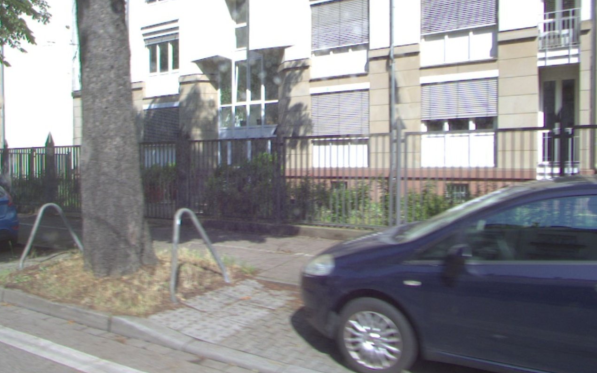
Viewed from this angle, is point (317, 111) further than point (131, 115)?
Yes

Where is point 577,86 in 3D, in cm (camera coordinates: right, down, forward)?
(751, -260, 1265)

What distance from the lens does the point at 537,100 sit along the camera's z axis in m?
12.4

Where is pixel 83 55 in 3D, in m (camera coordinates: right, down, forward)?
(-2.71, -1.58, 5.68)

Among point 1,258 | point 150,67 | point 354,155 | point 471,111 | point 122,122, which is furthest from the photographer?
point 150,67

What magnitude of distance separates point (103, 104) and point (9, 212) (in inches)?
167

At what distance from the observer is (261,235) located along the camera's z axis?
375 inches

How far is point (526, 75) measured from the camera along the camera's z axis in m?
12.5

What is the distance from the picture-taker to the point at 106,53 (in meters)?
5.57

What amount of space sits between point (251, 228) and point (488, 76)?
802cm

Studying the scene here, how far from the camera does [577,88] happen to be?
41.5 feet

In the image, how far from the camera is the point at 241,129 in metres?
18.0

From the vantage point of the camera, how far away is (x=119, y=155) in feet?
18.5

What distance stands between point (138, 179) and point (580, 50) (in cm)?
1156

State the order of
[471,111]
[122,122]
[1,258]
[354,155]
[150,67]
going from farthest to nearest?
[150,67], [354,155], [471,111], [1,258], [122,122]

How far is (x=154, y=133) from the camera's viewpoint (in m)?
19.6

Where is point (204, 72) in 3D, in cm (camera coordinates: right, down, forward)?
(-379, -441, 1825)

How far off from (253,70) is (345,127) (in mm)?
5967

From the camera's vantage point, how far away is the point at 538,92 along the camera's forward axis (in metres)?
12.4

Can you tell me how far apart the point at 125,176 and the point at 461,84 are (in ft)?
35.0

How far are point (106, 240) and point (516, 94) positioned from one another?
1128 cm

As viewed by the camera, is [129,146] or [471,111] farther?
[471,111]

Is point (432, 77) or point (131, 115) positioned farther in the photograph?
point (432, 77)
